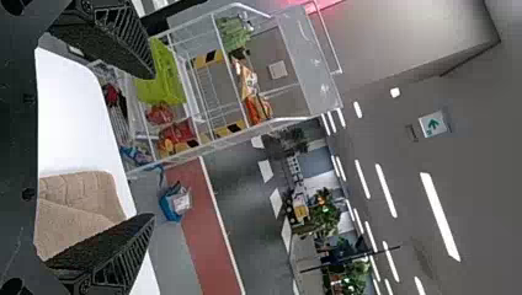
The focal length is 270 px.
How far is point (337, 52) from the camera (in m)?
2.05
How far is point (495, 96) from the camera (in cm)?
208.1
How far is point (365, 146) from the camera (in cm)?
680.0
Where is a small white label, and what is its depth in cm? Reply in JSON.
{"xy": [432, 122], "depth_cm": 280.9}
